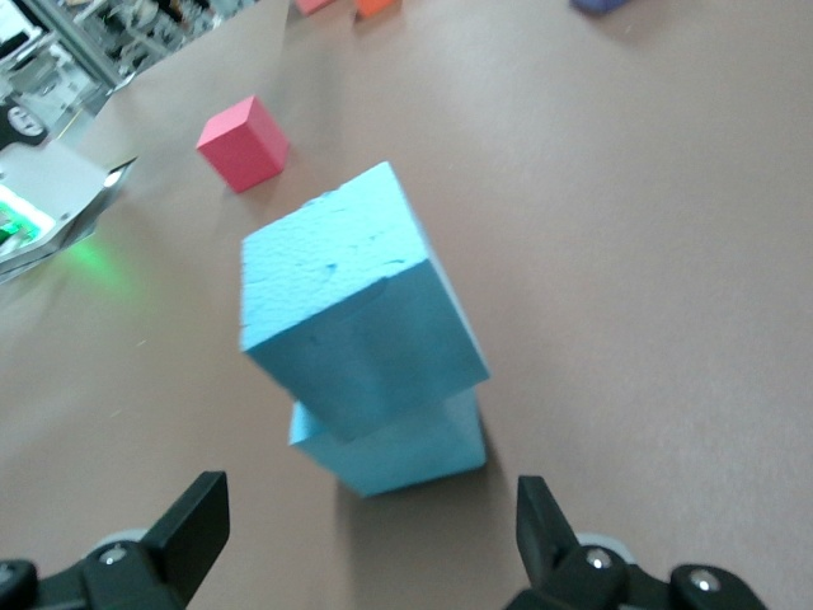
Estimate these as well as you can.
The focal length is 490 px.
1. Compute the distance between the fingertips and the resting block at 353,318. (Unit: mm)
63 millimetres.
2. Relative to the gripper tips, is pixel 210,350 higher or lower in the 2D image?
Higher.
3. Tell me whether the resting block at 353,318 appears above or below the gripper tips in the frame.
Above.
